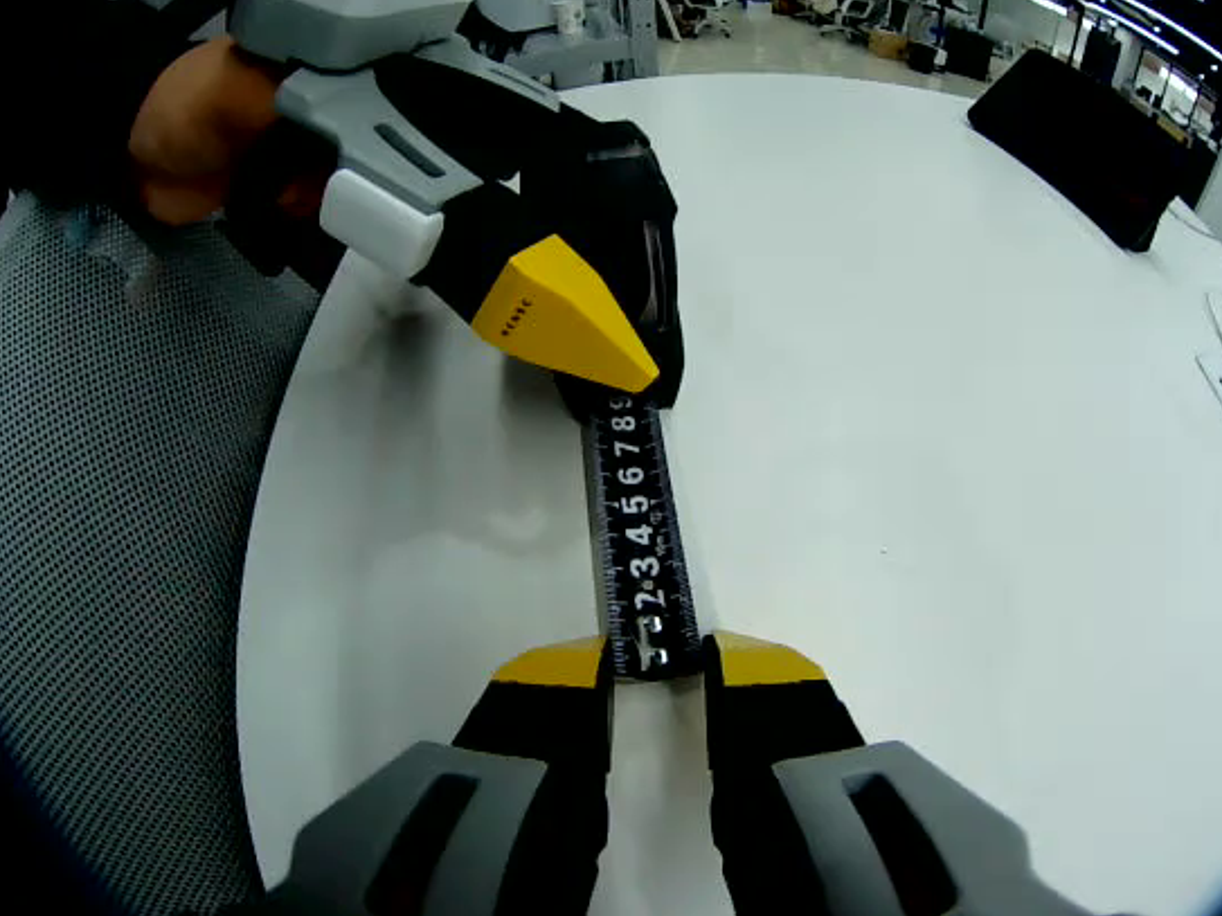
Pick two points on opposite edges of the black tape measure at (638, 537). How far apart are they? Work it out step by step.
True span ≈ 2.3 cm
Endpoints: (595, 545), (677, 530)
Span in pixels = √((677 − 595)² + (545 − 530)²) = 83 px
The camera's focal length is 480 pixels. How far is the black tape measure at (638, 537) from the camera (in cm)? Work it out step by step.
Distance = focal length × true span / span in pixels = 480 × 2.3 / 83 = 13.3 cm
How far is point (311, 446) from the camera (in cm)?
17.4
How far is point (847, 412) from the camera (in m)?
0.165
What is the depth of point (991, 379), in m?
0.168
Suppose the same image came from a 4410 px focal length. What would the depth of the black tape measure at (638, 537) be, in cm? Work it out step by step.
Distance = focal length × true span / span in pixels = 4410 × 2.3 / 83 = 122.2 cm
